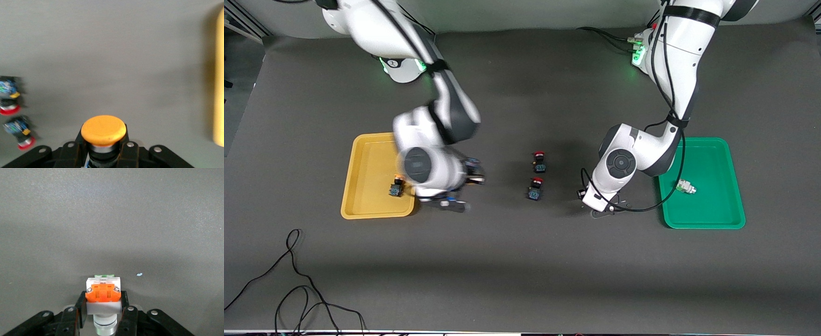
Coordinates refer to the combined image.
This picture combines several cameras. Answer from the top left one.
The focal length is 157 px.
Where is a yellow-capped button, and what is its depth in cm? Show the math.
Location: (103, 129)
Opposite edges: (81, 130), (126, 130)
Size in pixels = 126 - 81 = 45 px
Real size ≈ 3.9 cm
Depth = focal length * real size / size in pixels = 157 * 3.9 / 45 = 13.6 cm
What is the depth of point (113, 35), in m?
0.295
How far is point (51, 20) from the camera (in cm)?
28.5
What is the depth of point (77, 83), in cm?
33.7
